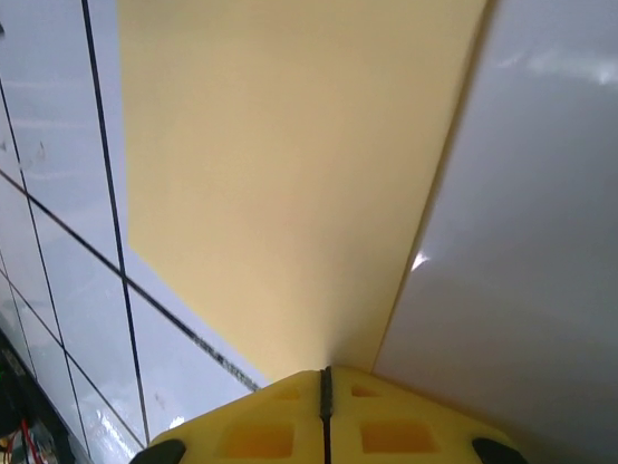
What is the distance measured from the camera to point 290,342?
4.01 inches

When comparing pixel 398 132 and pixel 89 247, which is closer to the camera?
pixel 398 132

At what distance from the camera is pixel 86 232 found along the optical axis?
177mm

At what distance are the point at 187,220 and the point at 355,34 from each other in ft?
0.23

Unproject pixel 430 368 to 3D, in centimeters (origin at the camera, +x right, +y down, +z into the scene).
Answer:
(2.1, 2.4, 7.6)

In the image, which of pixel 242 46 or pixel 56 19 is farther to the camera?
pixel 56 19

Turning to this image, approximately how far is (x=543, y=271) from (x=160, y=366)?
0.473ft

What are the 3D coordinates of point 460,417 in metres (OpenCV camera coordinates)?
(0.024, 0.029, 0.068)

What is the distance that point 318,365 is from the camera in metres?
0.10

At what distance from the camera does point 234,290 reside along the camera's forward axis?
112 mm

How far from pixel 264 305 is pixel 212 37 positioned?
59mm

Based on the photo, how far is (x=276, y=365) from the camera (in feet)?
0.36

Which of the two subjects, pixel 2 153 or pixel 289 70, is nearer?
pixel 289 70

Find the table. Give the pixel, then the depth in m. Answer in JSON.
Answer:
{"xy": [563, 238], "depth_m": 0.055}

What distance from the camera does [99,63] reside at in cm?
12.6

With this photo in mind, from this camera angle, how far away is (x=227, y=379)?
130 mm

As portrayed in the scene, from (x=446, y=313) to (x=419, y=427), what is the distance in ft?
0.06

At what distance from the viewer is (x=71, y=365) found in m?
0.27
